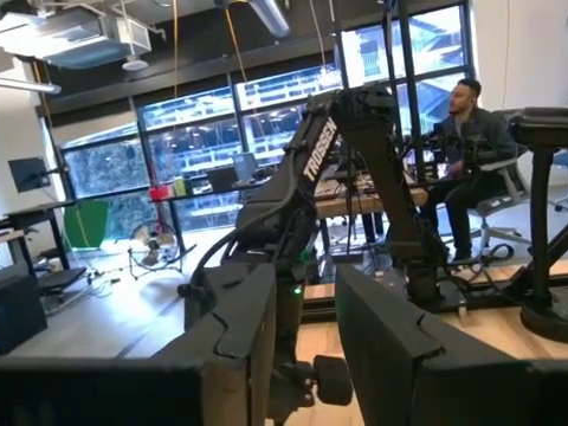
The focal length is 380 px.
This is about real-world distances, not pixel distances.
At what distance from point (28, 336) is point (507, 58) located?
4879mm

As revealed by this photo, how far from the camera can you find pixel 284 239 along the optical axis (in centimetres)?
36.8

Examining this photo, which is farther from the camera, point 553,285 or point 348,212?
point 348,212

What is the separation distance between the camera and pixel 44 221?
3.95 metres

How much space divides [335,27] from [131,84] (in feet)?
8.21

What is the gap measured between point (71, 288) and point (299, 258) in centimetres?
425.7

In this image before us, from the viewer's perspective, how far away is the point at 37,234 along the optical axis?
4.11 metres

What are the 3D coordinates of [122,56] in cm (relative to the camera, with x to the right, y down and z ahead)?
(-186.1, -180.6, 435.0)

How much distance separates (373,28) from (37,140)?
424.6 centimetres

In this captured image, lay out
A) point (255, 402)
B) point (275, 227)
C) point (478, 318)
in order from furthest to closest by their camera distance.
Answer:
point (478, 318) → point (275, 227) → point (255, 402)

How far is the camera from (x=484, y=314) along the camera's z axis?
647mm

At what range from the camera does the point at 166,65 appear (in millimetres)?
4545

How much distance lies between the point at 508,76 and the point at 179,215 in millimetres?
3720

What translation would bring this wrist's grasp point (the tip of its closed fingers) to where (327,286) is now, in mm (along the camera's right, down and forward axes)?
(92, 149, 772)

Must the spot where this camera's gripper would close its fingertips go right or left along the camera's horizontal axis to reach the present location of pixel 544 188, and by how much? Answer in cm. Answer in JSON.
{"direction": "right", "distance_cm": 37.2}

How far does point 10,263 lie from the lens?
343.2cm

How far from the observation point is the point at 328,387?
0.41 m

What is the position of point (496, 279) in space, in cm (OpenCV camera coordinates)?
(38.8, 12.2, 70.8)

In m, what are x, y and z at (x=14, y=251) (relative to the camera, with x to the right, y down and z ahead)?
(-2.452, 0.350, 3.384)

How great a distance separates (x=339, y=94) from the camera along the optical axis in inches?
18.60

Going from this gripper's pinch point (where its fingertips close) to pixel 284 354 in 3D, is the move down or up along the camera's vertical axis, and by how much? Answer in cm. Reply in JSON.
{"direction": "down", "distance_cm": 12.5}

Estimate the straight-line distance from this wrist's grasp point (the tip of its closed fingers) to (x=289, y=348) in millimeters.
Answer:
311

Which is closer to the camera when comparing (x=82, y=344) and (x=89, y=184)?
(x=82, y=344)

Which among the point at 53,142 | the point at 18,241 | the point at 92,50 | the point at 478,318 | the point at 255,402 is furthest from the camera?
the point at 53,142

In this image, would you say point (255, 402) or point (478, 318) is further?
point (478, 318)

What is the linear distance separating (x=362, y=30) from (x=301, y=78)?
82.2 centimetres

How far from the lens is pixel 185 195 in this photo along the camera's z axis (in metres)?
4.03
